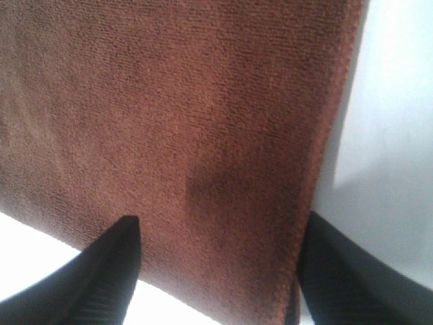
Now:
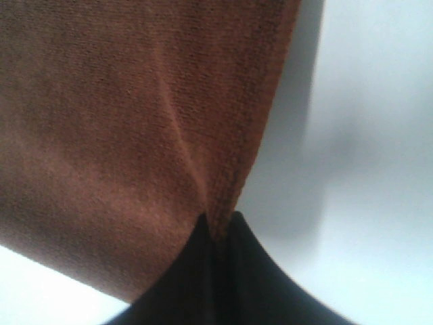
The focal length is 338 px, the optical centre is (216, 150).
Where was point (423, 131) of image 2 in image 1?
out of view
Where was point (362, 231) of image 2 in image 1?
out of view
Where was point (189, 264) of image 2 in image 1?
on the gripper
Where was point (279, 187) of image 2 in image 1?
out of view
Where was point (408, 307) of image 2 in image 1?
out of view
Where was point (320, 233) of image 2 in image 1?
out of view
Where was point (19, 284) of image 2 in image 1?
out of view
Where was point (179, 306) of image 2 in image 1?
on the gripper
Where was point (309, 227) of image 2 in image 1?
out of view
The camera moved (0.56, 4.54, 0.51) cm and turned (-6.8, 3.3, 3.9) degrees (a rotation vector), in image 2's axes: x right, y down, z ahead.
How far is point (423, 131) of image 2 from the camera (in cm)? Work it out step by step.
Match in image 1: out of view, so can't triangulate
Depth ≈ 11.4 cm
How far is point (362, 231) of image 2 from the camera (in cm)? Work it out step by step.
Match in image 1: out of view, so can't triangulate
Depth ≈ 13.4 cm
